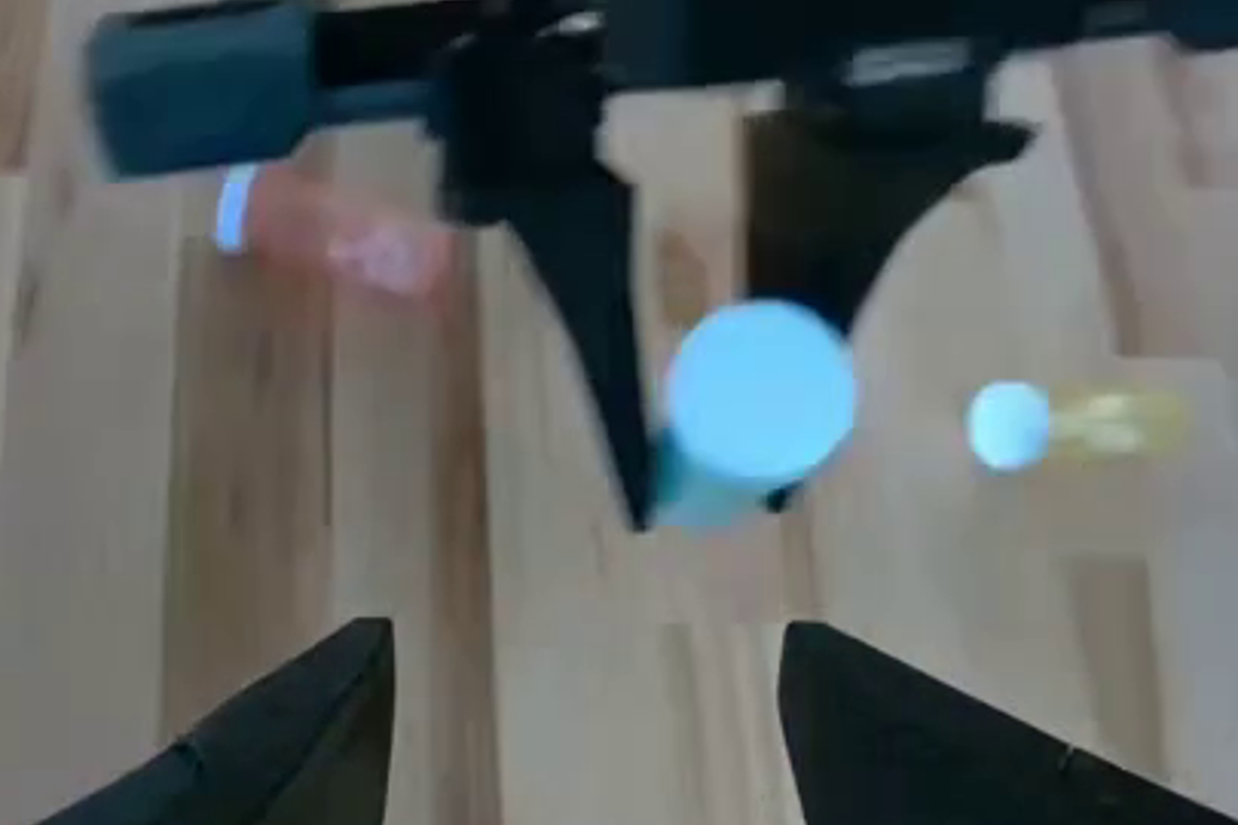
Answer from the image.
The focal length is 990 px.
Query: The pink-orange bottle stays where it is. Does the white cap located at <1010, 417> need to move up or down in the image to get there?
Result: up
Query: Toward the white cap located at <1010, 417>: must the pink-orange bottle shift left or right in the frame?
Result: right
